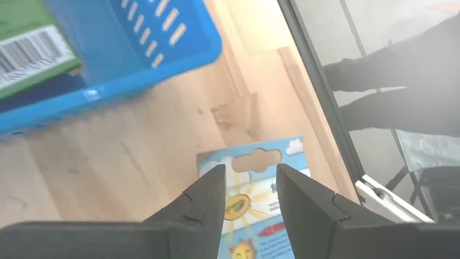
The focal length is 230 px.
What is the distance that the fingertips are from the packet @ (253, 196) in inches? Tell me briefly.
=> Right now, the packet @ (253, 196) is 1.8 in from the gripper tips.
